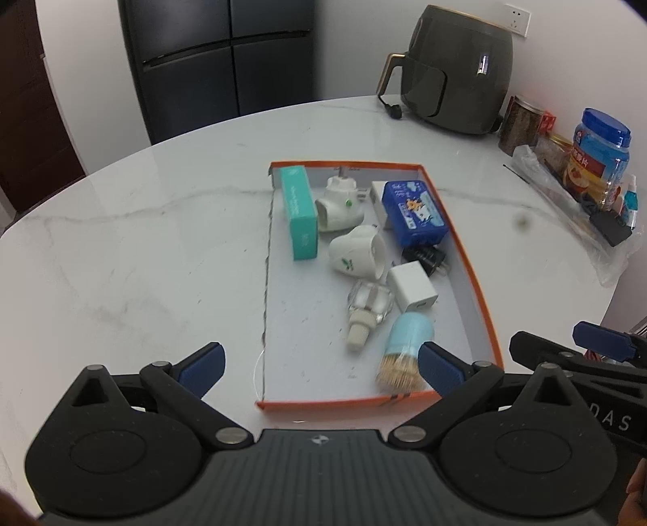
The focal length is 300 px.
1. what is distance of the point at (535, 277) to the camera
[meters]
0.367 meters
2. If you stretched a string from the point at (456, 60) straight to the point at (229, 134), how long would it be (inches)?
19.9 inches
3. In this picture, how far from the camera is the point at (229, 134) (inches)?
22.1 inches
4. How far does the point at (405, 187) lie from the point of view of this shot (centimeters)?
36.3 centimeters
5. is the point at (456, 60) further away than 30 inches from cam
nope
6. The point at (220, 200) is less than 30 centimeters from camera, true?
nope
